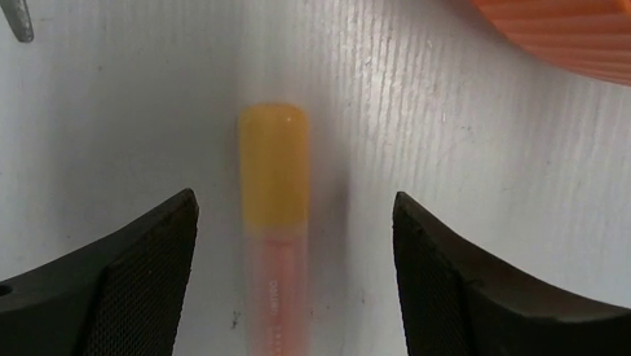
claw tip to the marker located at <274, 258> distance - 1.6 in
